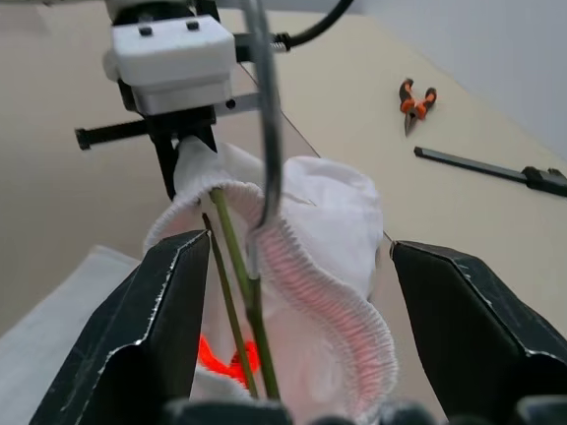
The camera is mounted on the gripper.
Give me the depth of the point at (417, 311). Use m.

roughly 0.090 meters

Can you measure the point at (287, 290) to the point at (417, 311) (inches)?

roughly 3.7 inches

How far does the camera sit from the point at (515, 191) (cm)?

roughly 46.8 centimeters

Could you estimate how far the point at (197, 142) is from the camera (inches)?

roughly 8.3 inches

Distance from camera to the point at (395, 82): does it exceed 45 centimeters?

yes

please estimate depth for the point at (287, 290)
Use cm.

roughly 17.9 centimeters

